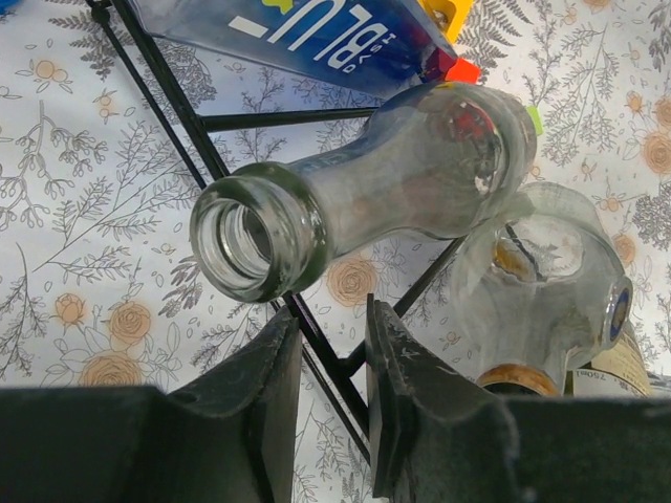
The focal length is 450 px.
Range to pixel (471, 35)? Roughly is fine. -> Approximately 0.39 meters.
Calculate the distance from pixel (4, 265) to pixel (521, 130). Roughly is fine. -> Approximately 0.32 meters.
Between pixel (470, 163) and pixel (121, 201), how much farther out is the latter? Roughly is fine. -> Approximately 0.14 meters.
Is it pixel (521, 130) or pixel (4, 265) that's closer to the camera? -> Pixel (521, 130).
